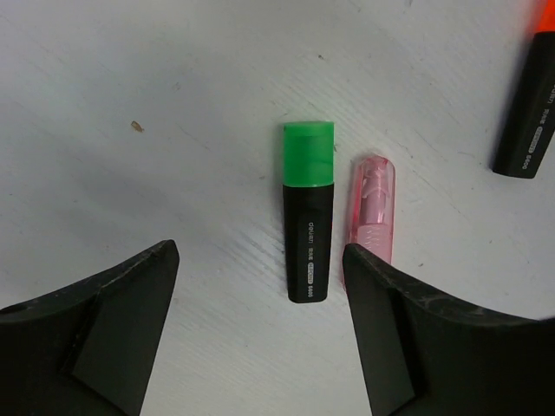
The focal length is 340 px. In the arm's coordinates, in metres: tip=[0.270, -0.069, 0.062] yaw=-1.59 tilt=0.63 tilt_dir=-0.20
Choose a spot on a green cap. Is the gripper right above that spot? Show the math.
Green cap: pixel (309, 139)
Going straight down, the gripper lands at: (251, 218)
Error right in the image: about 0.028 m
Error up in the image: about 0.046 m
Image right, in the arm's axes = (cos(yaw), sin(yaw)) = (cos(-1.59), sin(-1.59)) = (-0.019, -1.000)
Image up, in the arm's axes = (-sin(yaw), cos(yaw)) = (1.000, -0.019)
Move = error right * image right + error up * image up = 0.028 * (-0.019, -1.000) + 0.046 * (1.000, -0.019) = (0.045, -0.029) m
New position = tip + move = (0.270, -0.069) + (0.045, -0.029) = (0.315, -0.098) m
Length of the move = sqrt(0.045^2 + (-0.029)^2) = 0.054 m
Lined up (within 0.02 m)? 0.054 >= 0.02, so no
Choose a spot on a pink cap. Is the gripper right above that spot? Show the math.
Pink cap: pixel (370, 230)
Going straight down, the gripper lands at: (251, 218)
Error right in the image: about 0.064 m
Error up in the image: about -0.004 m
Image right, in the arm's axes = (cos(yaw), sin(yaw)) = (cos(-1.59), sin(-1.59)) = (-0.019, -1.000)
Image up, in the arm's axes = (-sin(yaw), cos(yaw)) = (1.000, -0.019)
Move = error right * image right + error up * image up = 0.064 * (-0.019, -1.000) + (-0.004) * (1.000, -0.019) = (-0.005, -0.064) m
New position = tip + move = (0.270, -0.069) + (-0.005, -0.064) = (0.265, -0.133) m
Length of the move = sqrt((-0.005)^2 + (-0.064)^2) = 0.064 m
Lined up (within 0.02 m)? 0.064 >= 0.02, so no
